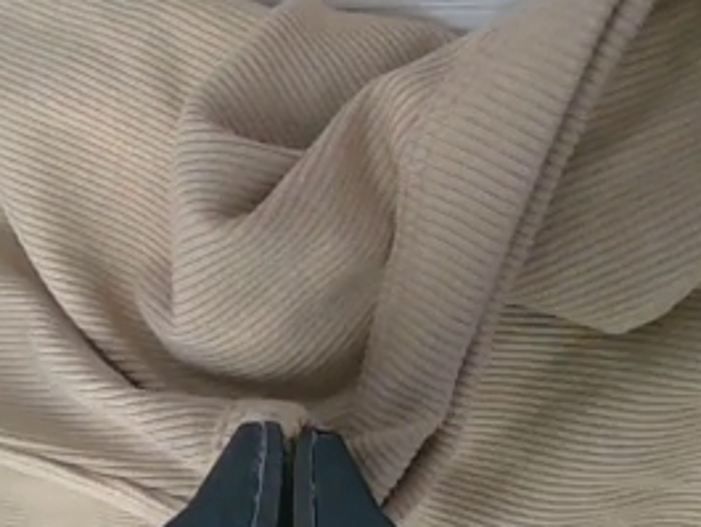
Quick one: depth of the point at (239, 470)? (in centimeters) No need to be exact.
I'd estimate 12 centimeters.
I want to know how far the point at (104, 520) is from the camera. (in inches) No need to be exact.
9 inches.
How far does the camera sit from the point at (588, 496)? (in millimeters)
179 millimeters or so.
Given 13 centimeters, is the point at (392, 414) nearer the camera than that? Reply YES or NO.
NO
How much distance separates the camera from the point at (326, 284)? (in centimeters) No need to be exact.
It's about 17 centimeters away.
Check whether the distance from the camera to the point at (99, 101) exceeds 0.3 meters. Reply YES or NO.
NO
